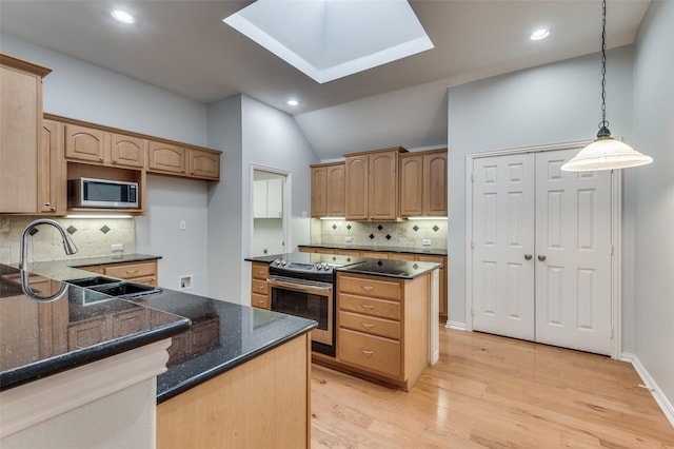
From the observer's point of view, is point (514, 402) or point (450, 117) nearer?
point (514, 402)

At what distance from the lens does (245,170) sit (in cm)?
416

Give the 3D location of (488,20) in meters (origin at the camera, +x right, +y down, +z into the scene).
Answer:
(1.29, -1.74, 2.60)

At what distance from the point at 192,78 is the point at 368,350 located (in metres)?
3.63

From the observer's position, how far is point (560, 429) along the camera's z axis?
1.92 m

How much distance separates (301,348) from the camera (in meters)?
1.18

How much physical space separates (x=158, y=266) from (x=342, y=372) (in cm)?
264

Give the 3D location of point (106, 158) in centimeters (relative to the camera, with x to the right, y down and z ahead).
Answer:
(-247, -71, 328)

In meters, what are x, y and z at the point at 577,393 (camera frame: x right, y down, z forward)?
(1.82, 1.28, 2.32)

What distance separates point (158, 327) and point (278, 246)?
4762 mm

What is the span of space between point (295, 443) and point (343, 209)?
4.27 metres

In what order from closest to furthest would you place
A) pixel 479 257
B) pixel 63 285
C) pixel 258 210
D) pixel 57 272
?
pixel 63 285 < pixel 57 272 < pixel 479 257 < pixel 258 210

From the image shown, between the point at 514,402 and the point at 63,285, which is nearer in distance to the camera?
the point at 63,285

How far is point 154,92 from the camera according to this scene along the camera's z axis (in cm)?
392

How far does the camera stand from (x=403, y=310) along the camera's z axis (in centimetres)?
226

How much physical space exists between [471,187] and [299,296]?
238cm

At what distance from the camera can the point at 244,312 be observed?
1.31 metres

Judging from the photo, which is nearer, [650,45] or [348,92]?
[650,45]

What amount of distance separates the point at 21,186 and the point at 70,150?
65cm

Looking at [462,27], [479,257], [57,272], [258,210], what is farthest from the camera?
[258,210]

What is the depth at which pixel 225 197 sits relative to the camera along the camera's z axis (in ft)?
14.0

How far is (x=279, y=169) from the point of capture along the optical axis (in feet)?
15.8

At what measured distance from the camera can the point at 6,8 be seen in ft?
8.20
